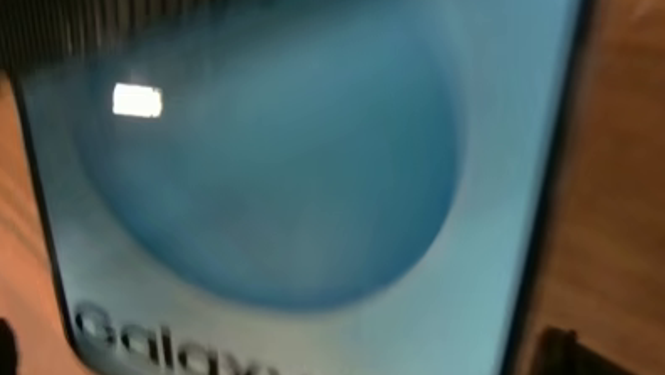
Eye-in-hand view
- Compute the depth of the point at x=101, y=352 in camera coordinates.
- 9.1 centimeters
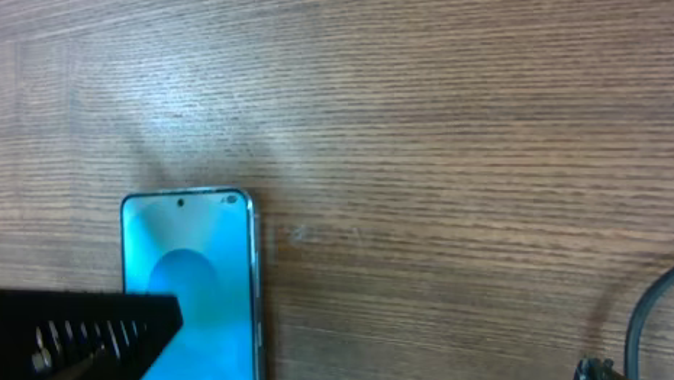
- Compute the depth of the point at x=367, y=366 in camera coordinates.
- 18.4 centimeters
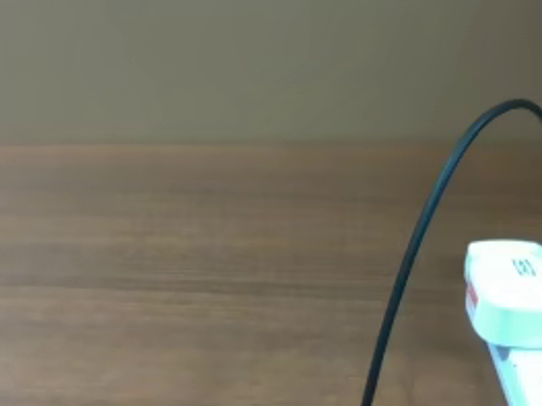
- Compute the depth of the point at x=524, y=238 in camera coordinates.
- 47.9 centimeters
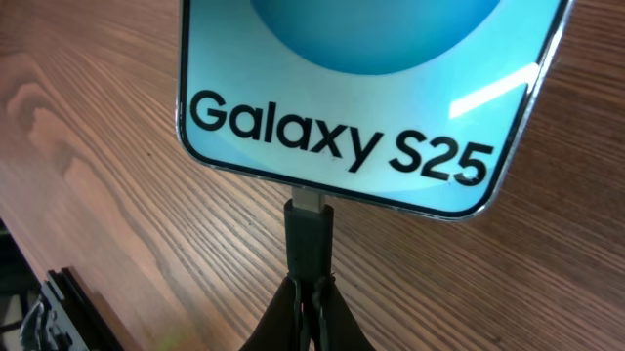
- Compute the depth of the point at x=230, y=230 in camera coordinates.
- 24.7 centimeters
